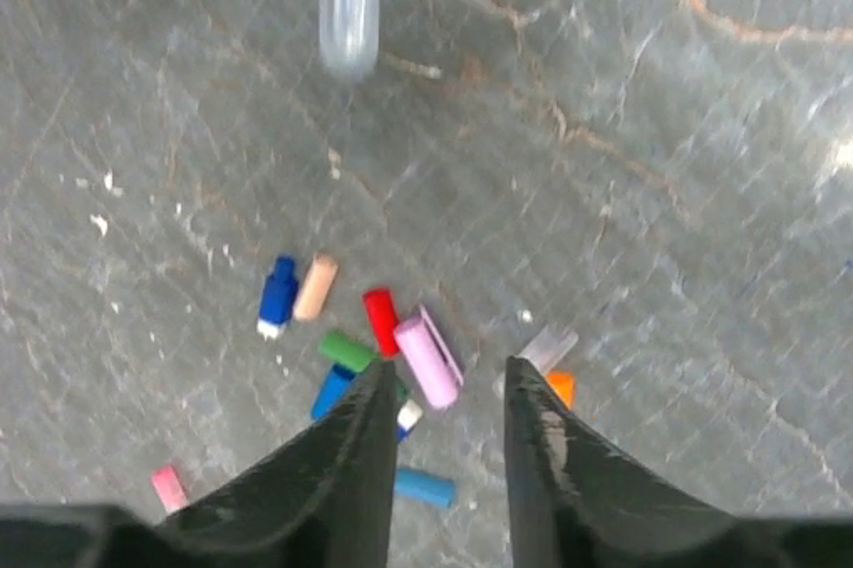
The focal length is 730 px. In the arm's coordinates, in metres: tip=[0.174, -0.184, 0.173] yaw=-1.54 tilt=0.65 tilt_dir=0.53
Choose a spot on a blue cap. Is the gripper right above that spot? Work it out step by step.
Blue cap: pixel (419, 486)
Where the gripper would land: (591, 208)
Offset right in the image ≈ -0.076 m
Offset up in the image ≈ -0.144 m
Image right, in the arm's axes = (cos(yaw), sin(yaw)) = (cos(-1.54), sin(-1.54)) = (0.031, -1.000)
Image up, in the arm's axes = (-sin(yaw), cos(yaw)) = (1.000, 0.031)
Move = offset right * image right + offset up * image up = -0.076 * (0.031, -1.000) + (-0.144) * (1.000, 0.031) = (-0.146, 0.072) m
Target = tip + move = (0.174, -0.184) + (-0.146, 0.072) = (0.028, -0.112) m
Length of the move = sqrt((-0.146)^2 + 0.072^2) = 0.163 m
Lined up (within 0.02 m)? 0.163 >= 0.02, so no
